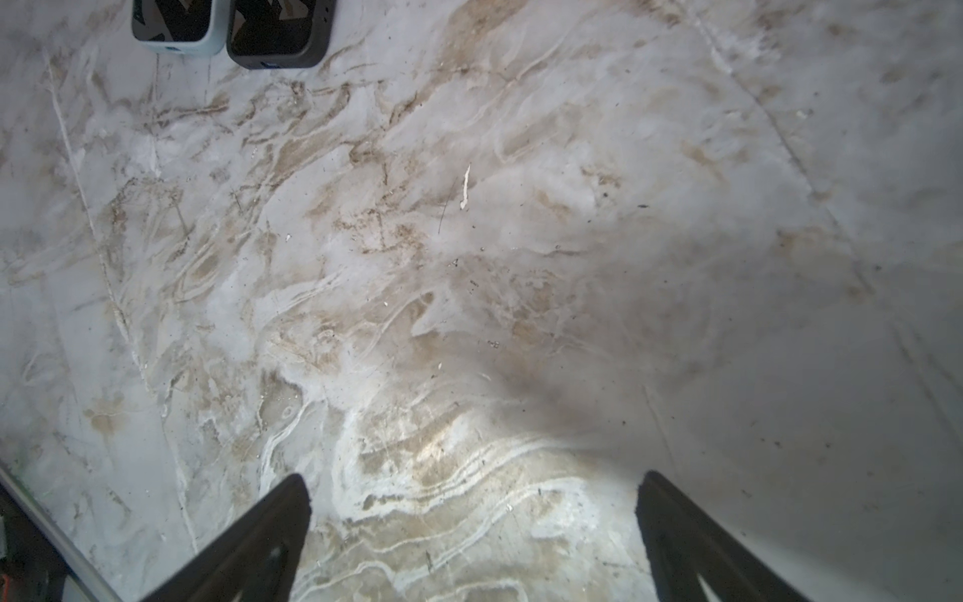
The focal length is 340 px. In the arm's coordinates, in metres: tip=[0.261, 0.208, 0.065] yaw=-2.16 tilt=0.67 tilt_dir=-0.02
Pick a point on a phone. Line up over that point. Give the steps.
Phone: pixel (175, 26)
Going straight down, the gripper lands at: (519, 437)
Offset right in the picture ~ -0.221 m
Offset up in the picture ~ 0.228 m
Picture right, in the arm's axes = (cos(yaw), sin(yaw)) = (cos(-2.16), sin(-2.16)) = (-0.556, -0.831)
Picture up, in the arm's axes = (-sin(yaw), cos(yaw)) = (0.831, -0.556)
Move = offset right * picture right + offset up * picture up = -0.221 * (-0.556, -0.831) + 0.228 * (0.831, -0.556) = (0.312, 0.057) m
Target = tip + move = (0.261, 0.208) + (0.312, 0.057) = (0.573, 0.265) m
Length of the move = sqrt(0.312**2 + 0.057**2) = 0.317 m
Lined up already (within 0.02 m)? 0.317 >= 0.02, so no
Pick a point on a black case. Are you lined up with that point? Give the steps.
Black case: pixel (272, 42)
Going straight down, the gripper lands at: (519, 437)
Offset right in the picture ~ -0.135 m
Offset up in the picture ~ 0.193 m
Picture right, in the arm's axes = (cos(yaw), sin(yaw)) = (cos(-2.16), sin(-2.16)) = (-0.556, -0.831)
Picture up, in the arm's axes = (-sin(yaw), cos(yaw)) = (0.831, -0.556)
Move = offset right * picture right + offset up * picture up = -0.135 * (-0.556, -0.831) + 0.193 * (0.831, -0.556) = (0.235, 0.005) m
Target = tip + move = (0.261, 0.208) + (0.235, 0.005) = (0.496, 0.213) m
Length of the move = sqrt(0.235**2 + 0.005**2) = 0.235 m
Lined up (within 0.02 m)? 0.235 >= 0.02, so no
